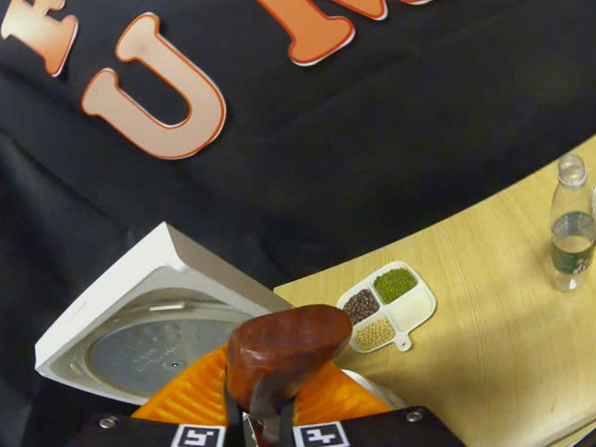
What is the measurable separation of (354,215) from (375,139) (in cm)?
21.4

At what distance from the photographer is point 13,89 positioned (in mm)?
418

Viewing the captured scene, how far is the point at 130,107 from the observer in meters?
0.49

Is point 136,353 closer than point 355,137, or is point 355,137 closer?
point 136,353

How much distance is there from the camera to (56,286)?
72.0 centimetres

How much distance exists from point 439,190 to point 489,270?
0.24m

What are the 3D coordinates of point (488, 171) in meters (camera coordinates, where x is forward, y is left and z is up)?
(0.542, -0.393, 0.111)

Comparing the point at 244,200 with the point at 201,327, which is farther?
the point at 244,200

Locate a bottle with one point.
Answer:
[569,236]

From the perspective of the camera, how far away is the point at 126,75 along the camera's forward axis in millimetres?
450

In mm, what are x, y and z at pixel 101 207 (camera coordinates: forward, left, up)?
(661, 484, 40)

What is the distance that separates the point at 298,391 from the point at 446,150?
1.843 feet

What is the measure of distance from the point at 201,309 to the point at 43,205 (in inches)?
30.08

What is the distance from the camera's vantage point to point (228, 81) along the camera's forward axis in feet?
1.54

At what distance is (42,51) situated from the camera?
0.38 m

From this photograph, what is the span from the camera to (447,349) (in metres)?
0.38

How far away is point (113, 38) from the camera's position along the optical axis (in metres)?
0.39

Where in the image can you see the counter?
(523, 351)

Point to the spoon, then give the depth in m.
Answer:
(283, 351), 0.073 m

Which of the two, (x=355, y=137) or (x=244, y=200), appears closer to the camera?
(x=355, y=137)
